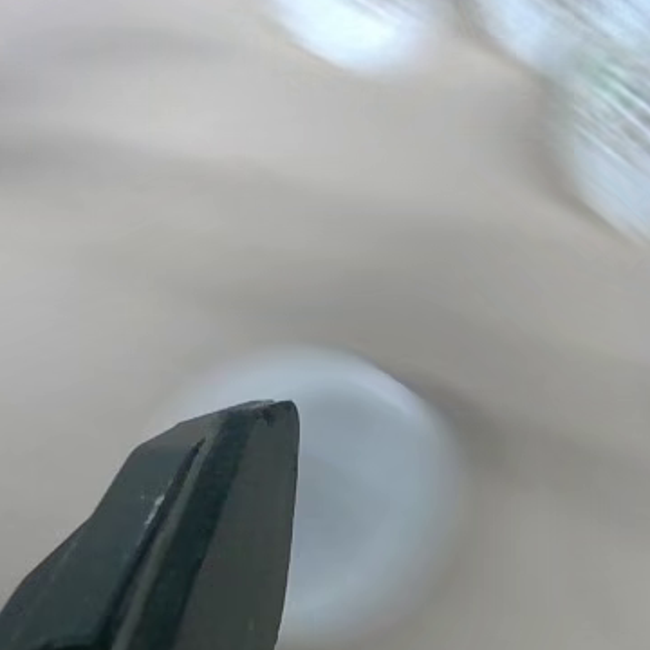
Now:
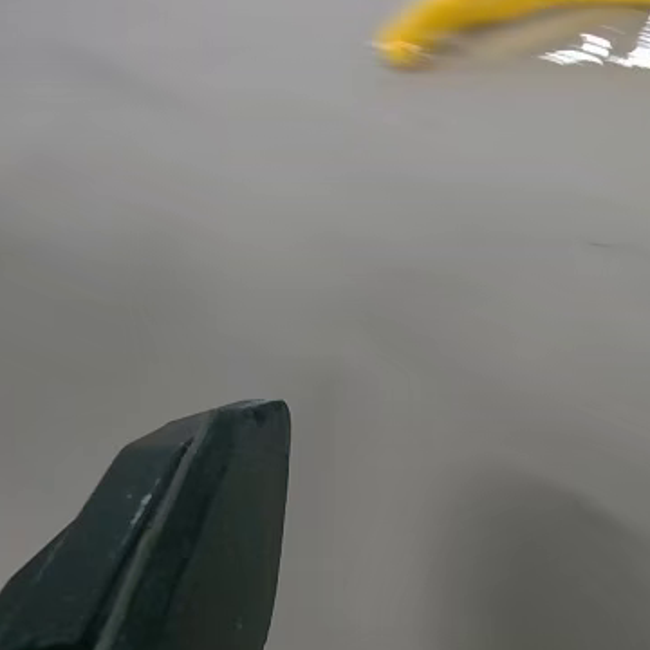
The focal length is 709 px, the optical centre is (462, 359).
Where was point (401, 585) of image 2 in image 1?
[243, 133]
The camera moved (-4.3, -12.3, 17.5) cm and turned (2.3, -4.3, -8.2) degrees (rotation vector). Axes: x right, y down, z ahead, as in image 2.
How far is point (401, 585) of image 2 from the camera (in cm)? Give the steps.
Same point in image 1: (243, 133)
Lens distortion: small
Corrected for the turn = (243, 133) rotated by (-2.3, 4.3, 8.2) degrees = (333, 144)
Disparity in y = 144 - 585 = -441 px
Pixels from centre = 144 - 359 = -215 px
Depth = (focal length · move down - pixels from centre · move ahead) / disparity = (709 · (-12.3) - (-215) · 17.5) / (-441) = (-8720.7 - (-3762.5)) / (-441) = -4958.2 / (-441) = 11.2 cm
